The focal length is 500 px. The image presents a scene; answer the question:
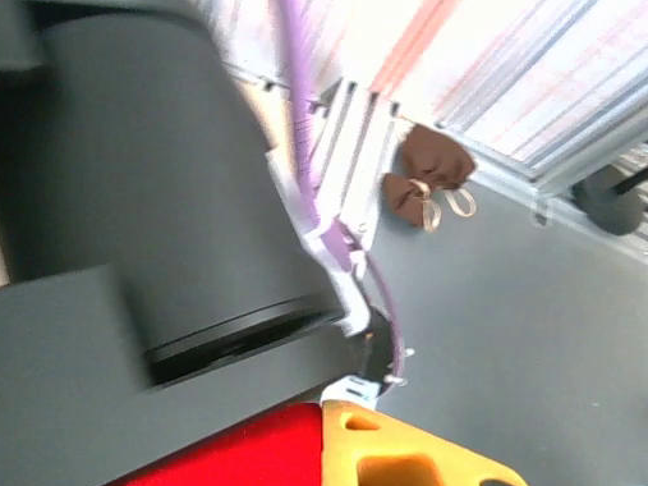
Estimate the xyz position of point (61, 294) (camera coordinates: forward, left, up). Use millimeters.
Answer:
(66, 35, -7)

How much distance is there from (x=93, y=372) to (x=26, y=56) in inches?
2.08

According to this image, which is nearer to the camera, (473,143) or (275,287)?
(275,287)

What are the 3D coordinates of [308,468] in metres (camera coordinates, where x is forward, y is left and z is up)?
(0.067, 0.002, -0.031)

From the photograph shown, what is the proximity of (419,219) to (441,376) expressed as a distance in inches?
6.52

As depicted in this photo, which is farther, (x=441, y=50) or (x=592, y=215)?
(x=592, y=215)

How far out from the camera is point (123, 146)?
82mm

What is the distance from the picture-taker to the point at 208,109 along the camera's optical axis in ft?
0.302

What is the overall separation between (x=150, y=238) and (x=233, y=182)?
18 mm

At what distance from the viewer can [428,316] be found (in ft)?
1.723

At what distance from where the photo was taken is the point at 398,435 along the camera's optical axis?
0.076 m

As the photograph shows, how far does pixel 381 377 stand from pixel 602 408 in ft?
0.891

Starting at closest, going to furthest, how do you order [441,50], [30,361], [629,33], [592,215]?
[30,361] < [629,33] < [441,50] < [592,215]

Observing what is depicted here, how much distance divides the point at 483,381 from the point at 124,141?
1.657ft

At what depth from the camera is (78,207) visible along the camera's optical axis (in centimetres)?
7.9

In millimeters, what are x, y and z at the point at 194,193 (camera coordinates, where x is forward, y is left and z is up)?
(83, 22, 8)

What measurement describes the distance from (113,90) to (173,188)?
0.021 metres

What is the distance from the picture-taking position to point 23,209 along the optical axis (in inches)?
3.26

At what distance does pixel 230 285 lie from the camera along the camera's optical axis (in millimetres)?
79

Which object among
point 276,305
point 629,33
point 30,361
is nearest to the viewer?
point 30,361

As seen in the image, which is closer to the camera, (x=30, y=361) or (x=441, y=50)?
(x=30, y=361)

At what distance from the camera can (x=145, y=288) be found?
0.076 meters

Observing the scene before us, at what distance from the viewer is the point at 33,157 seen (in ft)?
0.272
